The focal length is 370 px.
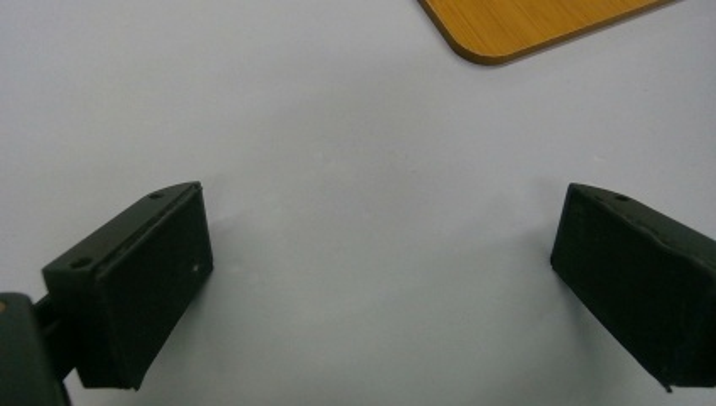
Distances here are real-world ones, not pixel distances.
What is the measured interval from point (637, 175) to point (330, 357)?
0.341ft

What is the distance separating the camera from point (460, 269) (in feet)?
0.326

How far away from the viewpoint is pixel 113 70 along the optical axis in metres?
0.123

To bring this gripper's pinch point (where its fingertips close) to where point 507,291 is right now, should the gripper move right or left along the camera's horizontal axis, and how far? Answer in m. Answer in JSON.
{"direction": "right", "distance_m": 0.030}

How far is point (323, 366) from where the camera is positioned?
0.299ft

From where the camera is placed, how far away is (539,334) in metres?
0.094

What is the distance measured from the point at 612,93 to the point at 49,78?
0.187 m

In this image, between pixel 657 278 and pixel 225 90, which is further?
pixel 225 90

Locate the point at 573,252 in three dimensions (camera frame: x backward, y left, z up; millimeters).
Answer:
(-83, -49, -11)

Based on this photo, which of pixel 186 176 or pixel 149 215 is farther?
pixel 186 176

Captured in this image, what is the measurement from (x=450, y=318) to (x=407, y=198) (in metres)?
0.035

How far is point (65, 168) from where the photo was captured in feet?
0.363

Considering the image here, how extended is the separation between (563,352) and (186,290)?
0.301 feet

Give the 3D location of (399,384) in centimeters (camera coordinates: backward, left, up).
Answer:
(-9.0, -1.0, -4.4)

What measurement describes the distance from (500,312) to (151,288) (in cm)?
8.1

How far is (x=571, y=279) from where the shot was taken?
0.277ft

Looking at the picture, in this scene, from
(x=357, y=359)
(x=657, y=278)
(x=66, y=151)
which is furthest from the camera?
(x=66, y=151)

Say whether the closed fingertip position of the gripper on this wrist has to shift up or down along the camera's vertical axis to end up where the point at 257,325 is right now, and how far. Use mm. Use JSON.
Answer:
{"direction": "down", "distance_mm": 24}

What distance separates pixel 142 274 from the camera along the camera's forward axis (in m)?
0.064

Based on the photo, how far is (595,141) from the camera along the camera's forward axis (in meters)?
0.113

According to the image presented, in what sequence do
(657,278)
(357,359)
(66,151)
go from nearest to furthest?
1. (657,278)
2. (357,359)
3. (66,151)

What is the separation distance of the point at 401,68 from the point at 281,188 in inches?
2.24

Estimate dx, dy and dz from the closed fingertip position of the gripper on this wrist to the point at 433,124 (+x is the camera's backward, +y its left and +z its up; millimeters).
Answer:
(-2, -14, 32)

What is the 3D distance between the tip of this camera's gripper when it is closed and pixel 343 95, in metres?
0.045

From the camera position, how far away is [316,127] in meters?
0.115

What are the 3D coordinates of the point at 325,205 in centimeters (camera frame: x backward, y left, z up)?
(-10.6, 1.0, -0.1)
